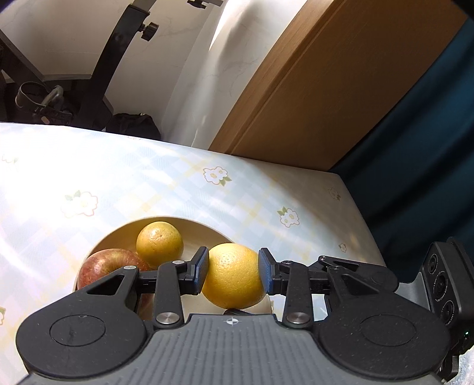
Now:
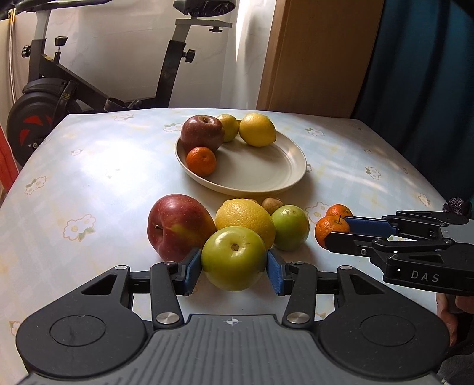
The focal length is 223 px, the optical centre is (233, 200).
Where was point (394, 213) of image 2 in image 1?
hidden
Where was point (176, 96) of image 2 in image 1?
[123, 72]
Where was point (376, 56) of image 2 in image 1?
[391, 115]
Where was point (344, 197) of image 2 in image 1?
hidden
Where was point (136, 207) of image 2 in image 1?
out of view
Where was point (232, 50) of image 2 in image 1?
[208, 33]
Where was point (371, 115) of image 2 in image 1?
[352, 174]
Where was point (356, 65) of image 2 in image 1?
[366, 119]
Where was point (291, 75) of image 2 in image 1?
[281, 115]
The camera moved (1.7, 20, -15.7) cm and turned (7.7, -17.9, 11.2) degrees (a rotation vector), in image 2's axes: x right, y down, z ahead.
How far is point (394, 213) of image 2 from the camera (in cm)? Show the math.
Same point in image 1: hidden, so can't triangulate
Estimated depth ≈ 30.3 cm
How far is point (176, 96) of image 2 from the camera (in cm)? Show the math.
Same point in image 1: (123, 72)
Lens distortion: too large to triangulate
Estimated depth ≈ 101.3 cm
